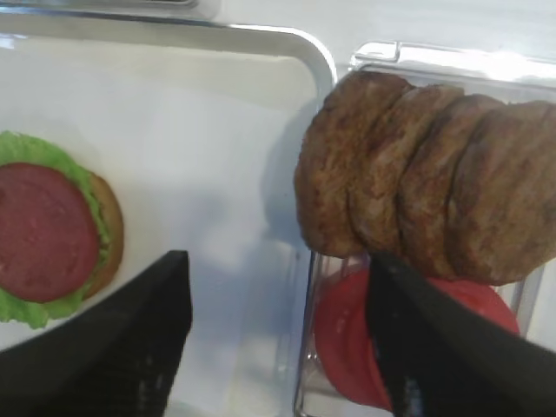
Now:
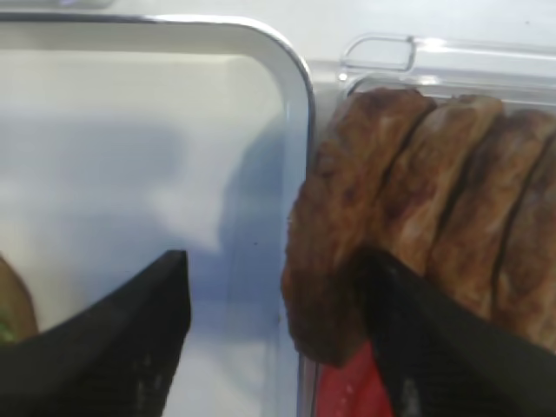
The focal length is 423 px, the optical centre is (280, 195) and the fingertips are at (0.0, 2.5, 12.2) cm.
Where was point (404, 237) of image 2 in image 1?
[378, 161]
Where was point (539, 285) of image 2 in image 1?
[473, 207]
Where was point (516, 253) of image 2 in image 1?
[459, 184]
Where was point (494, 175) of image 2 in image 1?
[445, 129]
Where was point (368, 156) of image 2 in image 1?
[356, 101]
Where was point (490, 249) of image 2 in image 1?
[439, 178]
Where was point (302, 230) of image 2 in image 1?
[310, 143]
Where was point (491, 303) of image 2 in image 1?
[444, 224]
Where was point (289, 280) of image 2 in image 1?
[299, 174]
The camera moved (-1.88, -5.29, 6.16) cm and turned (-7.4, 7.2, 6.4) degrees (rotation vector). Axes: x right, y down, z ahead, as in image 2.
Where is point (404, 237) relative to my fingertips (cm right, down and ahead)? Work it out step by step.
In image 1: (378, 161)
Lens distortion: small
Without the rotation = (378, 161) rotated by (7.4, -7.2, -6.4) degrees = (317, 99)
Disparity in y = 99 - 237 = -138 px
Pixels from centre = 99 - 195 = -96 px
Depth = (focal length × move down - pixels from centre × move ahead) / disparity = (423 × (-5.29) - (-96) × 6.16) / (-138) = (-2237.67 - (-591.36)) / (-138) = -1646.31 / (-138) = 11.9 cm
Right of the camera = (x - centre x) × depth / focal length = (404 - 280) × 11.9 / 423 = 3.5 cm
Down from the camera = (y - centre y) × depth / focal length = (237 - 195) × 11.9 / 423 = 1.2 cm
From the fingertips = (right, down, depth) - fingertips = (3.5, 1.2, 11.9) - (0.0, 2.5, 12.2) = (3.5, -1.3, -0.3) cm
Between the fingers? maybe
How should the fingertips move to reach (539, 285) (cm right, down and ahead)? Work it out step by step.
In image 1: (473, 207)
Lens distortion: small
Without the rotation = (473, 207) rotated by (7.4, -7.2, -6.4) degrees = (410, 135)
Disparity in y = 135 - 285 = -150 px
Pixels from centre = 135 - 195 = -60 px
Depth = (focal length × move down - pixels from centre × move ahead) / disparity = (423 × (-5.29) - (-60) × 6.16) / (-150) = (-2237.67 - (-369.6)) / (-150) = -1868.07 / (-150) = 12.5 cm
Right of the camera = (x - centre x) × depth / focal length = (539 - 280) × 12.5 / 423 = 7.7 cm
Down from the camera = (y - centre y) × depth / focal length = (285 - 195) × 12.5 / 423 = 2.7 cm
From the fingertips = (right, down, depth) - fingertips = (7.7, 2.7, 12.5) - (0.0, 2.5, 12.2) = (7.7, 0.2, 0.3) cm
Between the fingers? no
